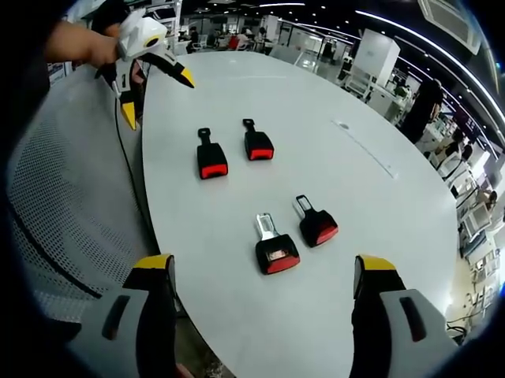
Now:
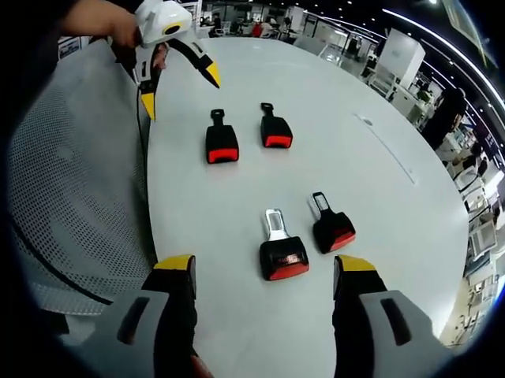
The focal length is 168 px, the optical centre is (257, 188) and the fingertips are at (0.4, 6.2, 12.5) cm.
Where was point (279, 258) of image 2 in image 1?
[273, 254]
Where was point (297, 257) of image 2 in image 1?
[289, 252]
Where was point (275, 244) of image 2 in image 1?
[268, 243]
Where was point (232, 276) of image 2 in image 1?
[233, 275]
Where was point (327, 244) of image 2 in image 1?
[313, 238]
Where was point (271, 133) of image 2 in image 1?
[254, 147]
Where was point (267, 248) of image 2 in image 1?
[263, 247]
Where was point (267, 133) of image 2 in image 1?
[251, 147]
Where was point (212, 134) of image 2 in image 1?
[202, 152]
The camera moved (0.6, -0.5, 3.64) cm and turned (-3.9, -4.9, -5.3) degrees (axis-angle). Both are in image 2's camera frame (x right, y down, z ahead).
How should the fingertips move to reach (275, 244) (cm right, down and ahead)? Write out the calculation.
Match in image 1: (268, 243)
Lens distortion: small
With the camera's turn undone = (268, 243) rotated by (3.9, 4.9, 5.3) degrees = (278, 232)
Parallax in y = 232 - 244 = -12 px
Pixels from centre = 232 - 188 = 44 px
Depth = (focal length * move down - pixels from centre * move ahead) / parallax = (168 * (-0.5) - 44 * 3.64) / (-12) = (-84 - 160.16) / (-12) = -244.16 / (-12) = 20.3 cm
Right of the camera ≈ 2.3 cm
Down from the camera ≈ 7.1 cm
Offset = (right, down, depth) - fingertips = (2.3, 7.1, 20.3) - (0.4, 6.2, 12.5) = (1.9, 0.9, 7.8) cm
Between the fingers? no
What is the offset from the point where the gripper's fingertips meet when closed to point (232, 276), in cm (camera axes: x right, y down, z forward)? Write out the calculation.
Match in image 1: (233, 275)
Lens distortion: significant, but it mostly cancels in the depth
With the camera's turn undone = (233, 275) rotated by (3.9, 4.9, 5.3) degrees = (241, 258)
Parallax in y = 258 - 276 = -18 px
Pixels from centre = 258 - 188 = 70 px
Depth = (focal length * move down - pixels from centre * move ahead) / parallax = (168 * (-0.5) - 70 * 3.64) / (-18) = (-84 - 254.8) / (-18) = -338.8 / (-18) = 18.8 cm
Right of the camera ≈ -3.2 cm
Down from the camera ≈ 11.1 cm
Offset = (right, down, depth) - fingertips = (-3.2, 11.1, 18.8) - (0.4, 6.2, 12.5) = (-3.6, 4.9, 6.3) cm
Between the fingers? no
